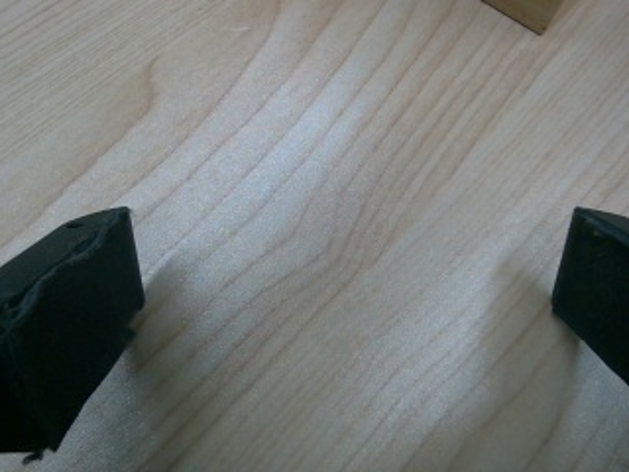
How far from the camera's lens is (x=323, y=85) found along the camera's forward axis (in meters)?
0.12

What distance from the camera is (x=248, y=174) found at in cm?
10.8

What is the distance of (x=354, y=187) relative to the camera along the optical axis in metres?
0.11

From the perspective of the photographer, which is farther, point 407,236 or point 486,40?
point 486,40

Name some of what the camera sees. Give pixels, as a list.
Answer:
- box (521, 10)

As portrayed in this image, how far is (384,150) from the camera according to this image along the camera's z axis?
0.363 ft

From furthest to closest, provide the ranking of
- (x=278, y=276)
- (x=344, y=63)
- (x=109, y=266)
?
(x=344, y=63) → (x=278, y=276) → (x=109, y=266)

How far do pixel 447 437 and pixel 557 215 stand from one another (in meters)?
0.06

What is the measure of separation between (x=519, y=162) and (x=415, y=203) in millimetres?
31

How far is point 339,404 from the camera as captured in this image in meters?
0.09

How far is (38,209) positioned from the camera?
0.10 m

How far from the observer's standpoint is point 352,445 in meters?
0.08

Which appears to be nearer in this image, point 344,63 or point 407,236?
point 407,236

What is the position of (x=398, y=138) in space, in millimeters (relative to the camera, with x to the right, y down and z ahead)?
(22, -26, 112)

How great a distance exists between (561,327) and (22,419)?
0.10 meters

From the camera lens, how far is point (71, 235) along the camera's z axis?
74 millimetres

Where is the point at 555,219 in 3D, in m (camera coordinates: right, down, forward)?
(0.059, -0.004, 0.103)

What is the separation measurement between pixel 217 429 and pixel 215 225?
0.148ft
